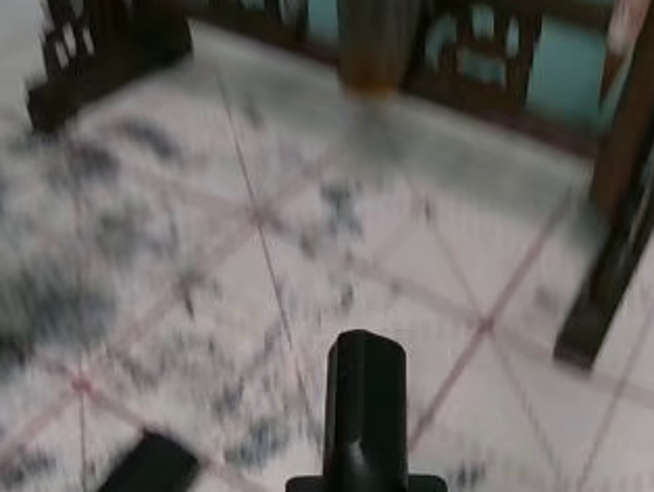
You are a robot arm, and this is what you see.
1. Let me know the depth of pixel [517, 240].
0.29 m
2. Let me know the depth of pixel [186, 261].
0.27 m
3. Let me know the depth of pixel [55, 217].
0.29 m
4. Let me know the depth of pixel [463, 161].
0.32 m
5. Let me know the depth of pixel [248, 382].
0.24 m
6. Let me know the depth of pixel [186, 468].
0.22 m
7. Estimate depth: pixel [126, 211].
0.29 m
